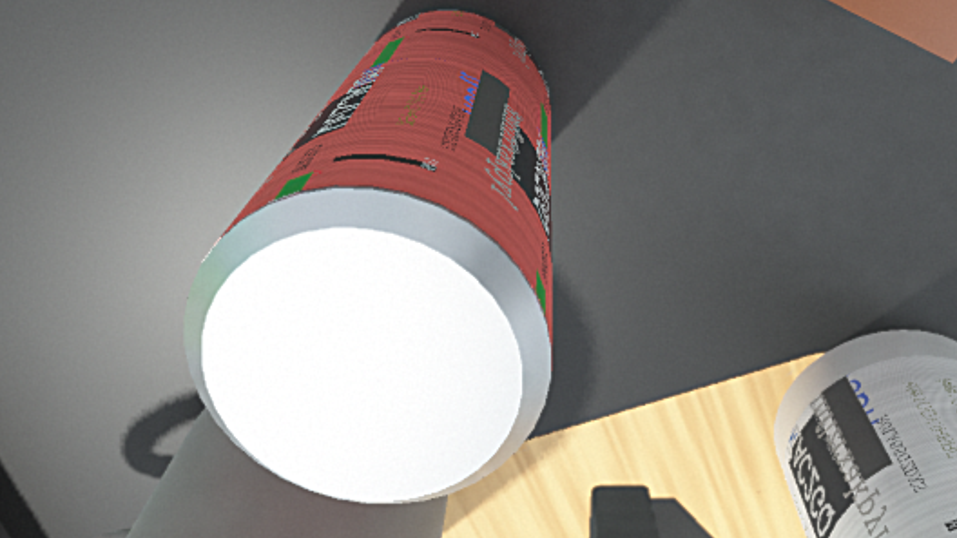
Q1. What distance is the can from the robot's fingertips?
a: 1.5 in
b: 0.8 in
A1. a

